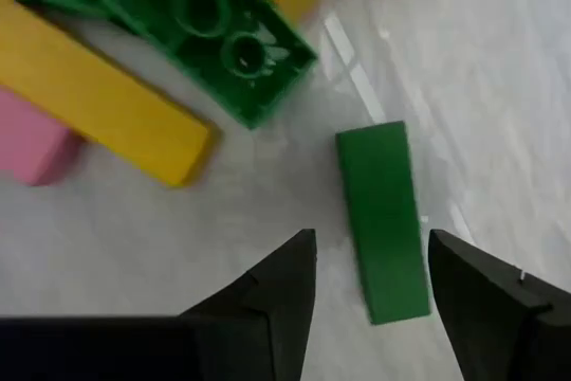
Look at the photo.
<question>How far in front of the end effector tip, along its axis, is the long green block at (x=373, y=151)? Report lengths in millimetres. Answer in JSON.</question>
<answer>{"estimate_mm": 21}</answer>
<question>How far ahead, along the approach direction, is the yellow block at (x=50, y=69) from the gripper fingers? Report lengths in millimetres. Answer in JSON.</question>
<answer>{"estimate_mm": 17}</answer>
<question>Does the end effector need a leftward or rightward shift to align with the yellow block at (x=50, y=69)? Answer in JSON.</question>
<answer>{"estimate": "left"}</answer>
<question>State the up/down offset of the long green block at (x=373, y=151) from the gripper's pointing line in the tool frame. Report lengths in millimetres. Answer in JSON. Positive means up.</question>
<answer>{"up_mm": 26}</answer>
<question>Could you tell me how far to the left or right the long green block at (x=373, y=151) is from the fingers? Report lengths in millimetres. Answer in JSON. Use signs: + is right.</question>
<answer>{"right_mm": 3}</answer>
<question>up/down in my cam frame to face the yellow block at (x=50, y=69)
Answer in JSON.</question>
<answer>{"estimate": "up"}</answer>
